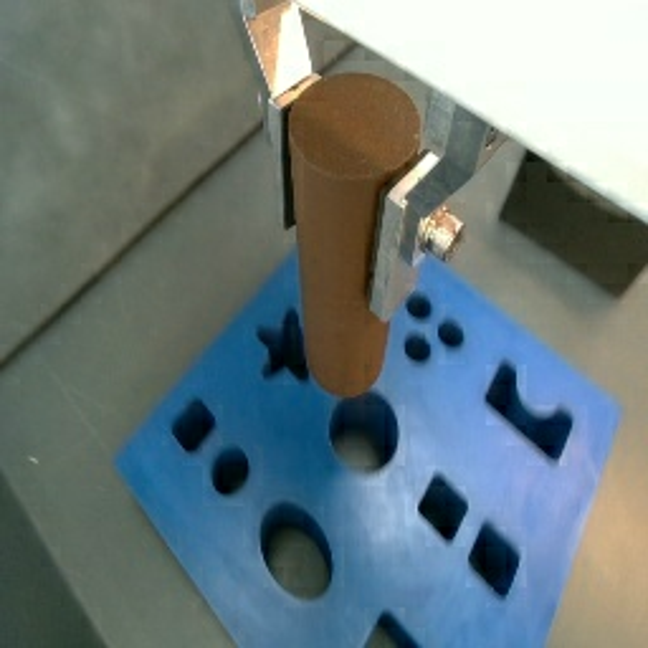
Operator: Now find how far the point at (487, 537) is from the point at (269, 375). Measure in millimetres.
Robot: 154
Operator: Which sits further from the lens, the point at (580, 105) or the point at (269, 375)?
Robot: point at (269, 375)
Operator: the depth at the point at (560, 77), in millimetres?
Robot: 63
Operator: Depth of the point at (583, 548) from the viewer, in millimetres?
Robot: 264
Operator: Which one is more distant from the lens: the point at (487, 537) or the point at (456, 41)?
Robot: point at (487, 537)
